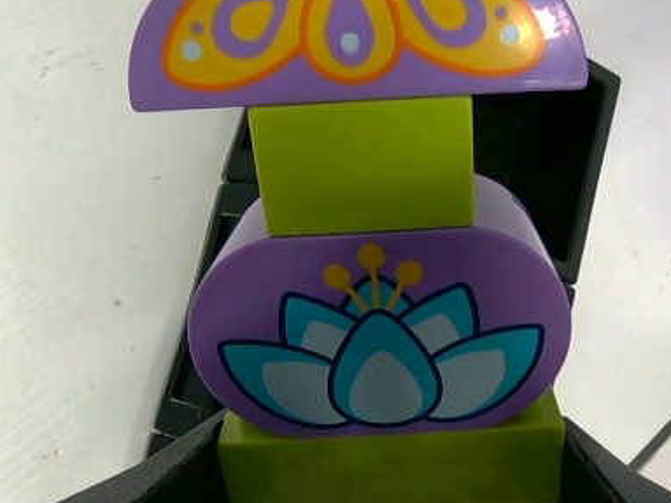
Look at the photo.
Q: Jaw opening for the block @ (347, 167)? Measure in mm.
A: That'd be about 19 mm.
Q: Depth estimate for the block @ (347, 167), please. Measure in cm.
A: 10.1 cm, roughly.
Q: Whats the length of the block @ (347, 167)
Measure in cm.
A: I'd guess 3.2 cm.
